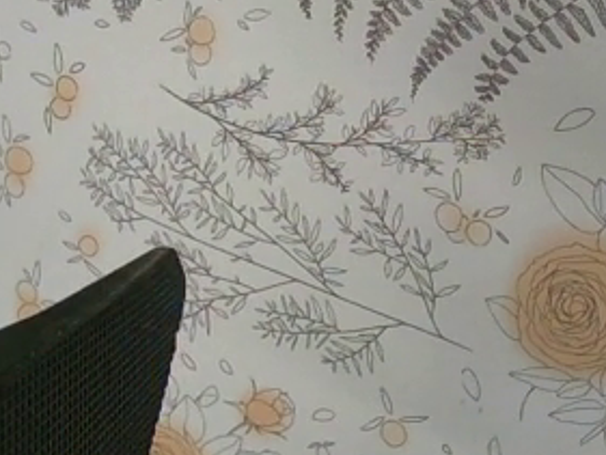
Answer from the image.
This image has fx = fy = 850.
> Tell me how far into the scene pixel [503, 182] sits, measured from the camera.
10.0 in
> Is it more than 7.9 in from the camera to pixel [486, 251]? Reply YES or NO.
YES
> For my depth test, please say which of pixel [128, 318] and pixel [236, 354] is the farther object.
pixel [236, 354]
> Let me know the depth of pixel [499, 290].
10.3 in
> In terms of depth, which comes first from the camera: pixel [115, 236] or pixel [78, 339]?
pixel [78, 339]
